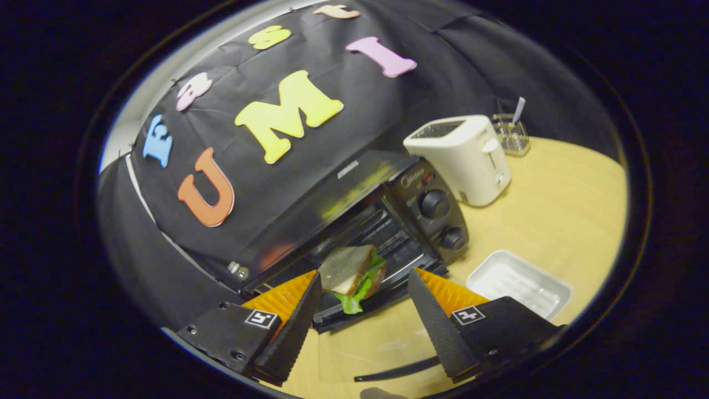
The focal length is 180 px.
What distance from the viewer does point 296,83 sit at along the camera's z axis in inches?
19.34

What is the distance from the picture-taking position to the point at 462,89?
1.716 ft

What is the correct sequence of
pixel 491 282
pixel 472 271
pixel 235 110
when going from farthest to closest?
pixel 235 110 > pixel 472 271 > pixel 491 282

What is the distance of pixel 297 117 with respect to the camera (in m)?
0.542

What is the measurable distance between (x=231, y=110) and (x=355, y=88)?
1.634ft

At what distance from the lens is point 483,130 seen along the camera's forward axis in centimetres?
22.4

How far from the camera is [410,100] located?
1.763ft

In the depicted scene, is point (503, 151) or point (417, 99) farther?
point (417, 99)

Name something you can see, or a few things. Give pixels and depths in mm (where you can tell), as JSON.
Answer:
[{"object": "black electric oven", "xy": [354, 193]}, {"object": "sandwich", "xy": [348, 266]}, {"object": "wire holder", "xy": [509, 133]}, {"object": "cable", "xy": [393, 371]}, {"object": "white tray", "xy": [518, 282]}, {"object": "white toaster", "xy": [462, 158], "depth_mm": 256}]

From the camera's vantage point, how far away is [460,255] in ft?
0.857

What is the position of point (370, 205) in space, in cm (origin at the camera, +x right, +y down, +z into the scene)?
(1.4, 0.2, 18.0)

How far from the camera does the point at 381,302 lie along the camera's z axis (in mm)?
238

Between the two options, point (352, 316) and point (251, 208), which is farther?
point (251, 208)

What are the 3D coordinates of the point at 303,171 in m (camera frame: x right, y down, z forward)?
(-0.186, -0.126, 0.595)

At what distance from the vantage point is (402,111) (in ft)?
1.804

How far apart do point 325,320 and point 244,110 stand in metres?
0.780

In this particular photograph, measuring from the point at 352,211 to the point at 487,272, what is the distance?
9.03 inches

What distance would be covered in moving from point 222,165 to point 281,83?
1.401 feet
